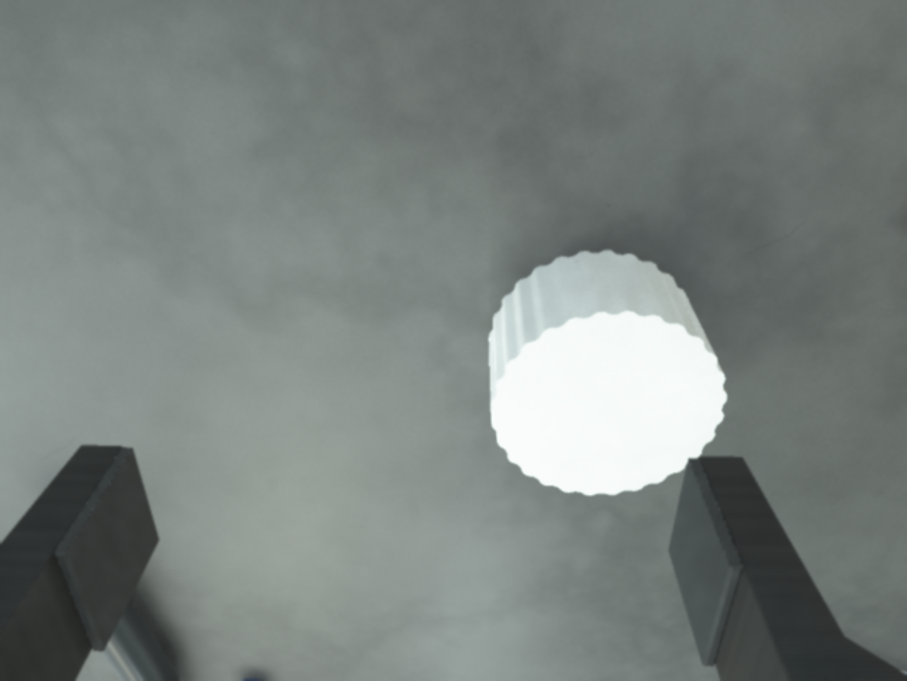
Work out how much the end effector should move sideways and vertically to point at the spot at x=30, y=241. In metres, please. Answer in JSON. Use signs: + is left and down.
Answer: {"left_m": 0.110, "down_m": -0.010}
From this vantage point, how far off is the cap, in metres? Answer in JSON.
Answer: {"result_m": 0.179}
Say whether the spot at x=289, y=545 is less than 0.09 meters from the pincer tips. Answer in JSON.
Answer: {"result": false}
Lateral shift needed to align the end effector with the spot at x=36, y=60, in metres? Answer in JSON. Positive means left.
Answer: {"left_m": 0.094}
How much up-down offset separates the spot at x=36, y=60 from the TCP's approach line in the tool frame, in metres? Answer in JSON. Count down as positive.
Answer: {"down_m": -0.057}
